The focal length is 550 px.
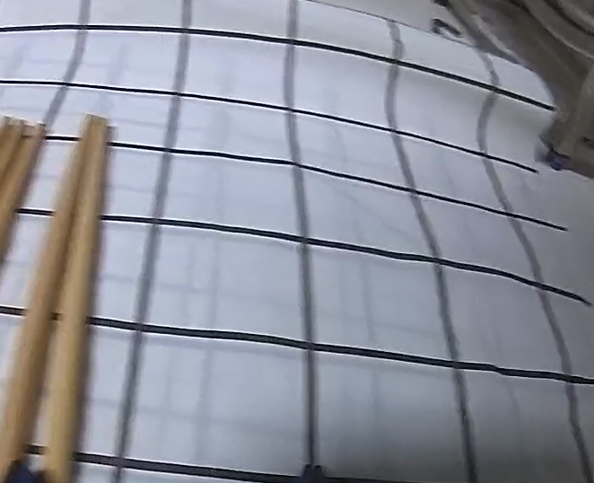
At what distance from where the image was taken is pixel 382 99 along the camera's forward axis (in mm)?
250

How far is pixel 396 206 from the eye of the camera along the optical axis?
0.677 ft

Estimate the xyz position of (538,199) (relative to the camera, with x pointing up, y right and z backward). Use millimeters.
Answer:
(24, 114, -243)

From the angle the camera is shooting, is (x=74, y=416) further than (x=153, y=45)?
No

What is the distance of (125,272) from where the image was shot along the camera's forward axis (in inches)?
6.08

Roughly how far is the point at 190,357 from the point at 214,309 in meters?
0.018

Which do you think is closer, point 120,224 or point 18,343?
point 18,343

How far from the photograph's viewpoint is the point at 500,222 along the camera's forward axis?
22.0 centimetres

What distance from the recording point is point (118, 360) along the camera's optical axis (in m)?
0.135

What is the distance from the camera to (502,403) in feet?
0.517

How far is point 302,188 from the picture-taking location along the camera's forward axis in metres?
0.199

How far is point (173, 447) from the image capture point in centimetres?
12.3

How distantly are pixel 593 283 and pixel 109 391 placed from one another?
199 mm

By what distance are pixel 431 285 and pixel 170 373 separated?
0.093 meters

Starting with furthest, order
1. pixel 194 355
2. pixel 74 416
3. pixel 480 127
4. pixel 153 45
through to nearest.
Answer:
pixel 480 127, pixel 153 45, pixel 194 355, pixel 74 416

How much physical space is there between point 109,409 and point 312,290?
71mm

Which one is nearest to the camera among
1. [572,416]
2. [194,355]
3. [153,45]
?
[194,355]

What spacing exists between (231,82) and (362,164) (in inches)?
2.69

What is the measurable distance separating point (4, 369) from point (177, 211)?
7.6cm

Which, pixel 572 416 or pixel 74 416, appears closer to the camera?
pixel 74 416

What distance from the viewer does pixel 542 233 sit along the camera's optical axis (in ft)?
0.737

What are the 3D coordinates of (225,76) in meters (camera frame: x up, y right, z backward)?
(0.074, -0.028, -0.238)

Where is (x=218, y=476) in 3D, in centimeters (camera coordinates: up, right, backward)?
(-5.5, -1.7, -12.1)
